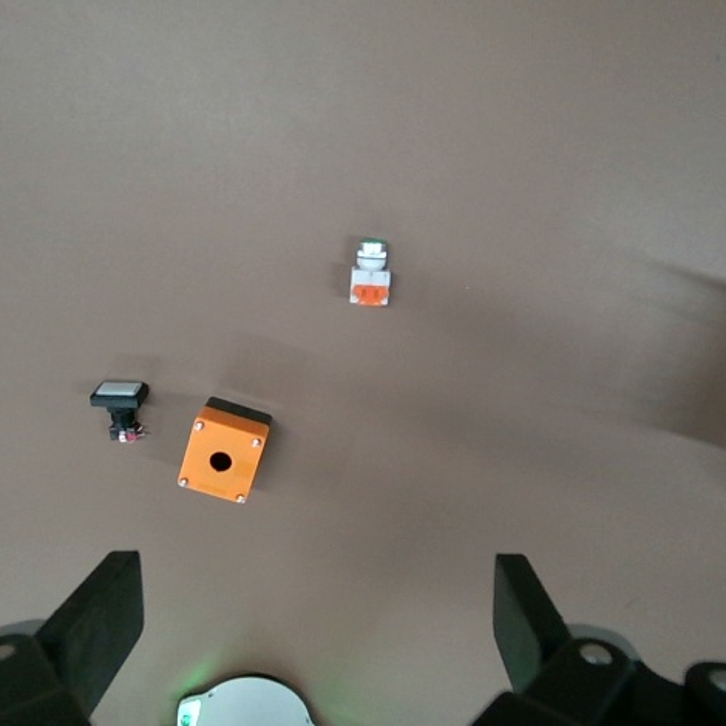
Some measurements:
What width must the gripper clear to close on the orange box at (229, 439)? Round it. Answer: 7 centimetres
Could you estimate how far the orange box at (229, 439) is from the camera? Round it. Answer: 59 centimetres
